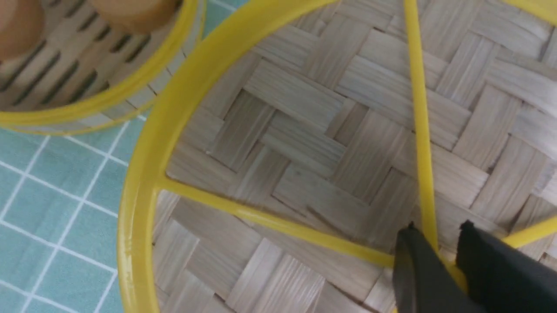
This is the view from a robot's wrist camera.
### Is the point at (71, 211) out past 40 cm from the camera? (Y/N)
N

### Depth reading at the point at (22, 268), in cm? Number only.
30.0

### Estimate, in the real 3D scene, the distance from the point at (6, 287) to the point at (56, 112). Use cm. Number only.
14.8

